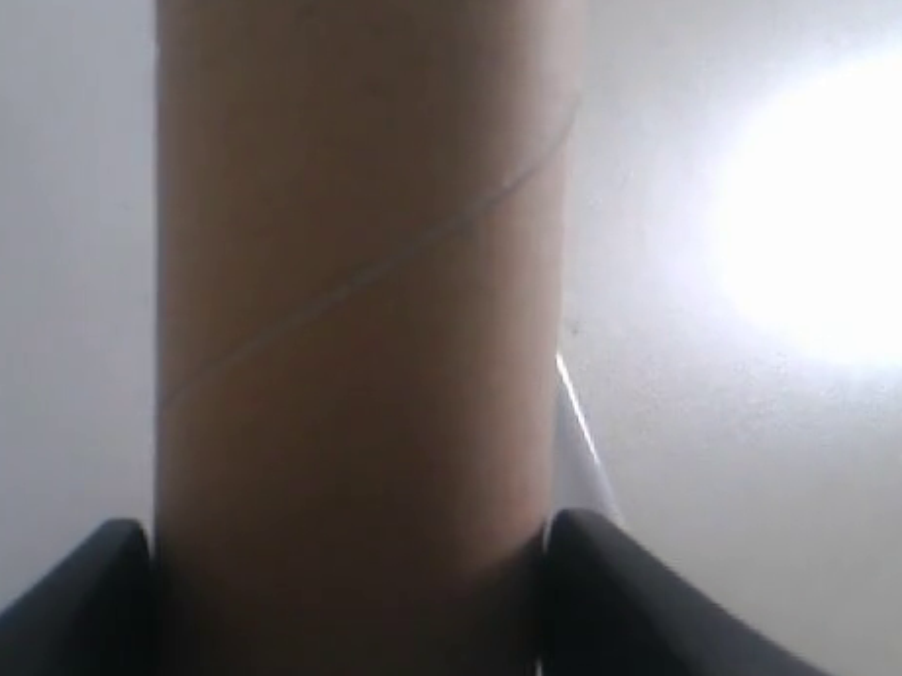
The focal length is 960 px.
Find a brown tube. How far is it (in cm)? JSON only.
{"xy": [365, 100], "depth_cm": 9.2}
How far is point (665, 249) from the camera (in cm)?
28.4
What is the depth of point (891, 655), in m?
0.320
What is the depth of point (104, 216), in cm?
18.4
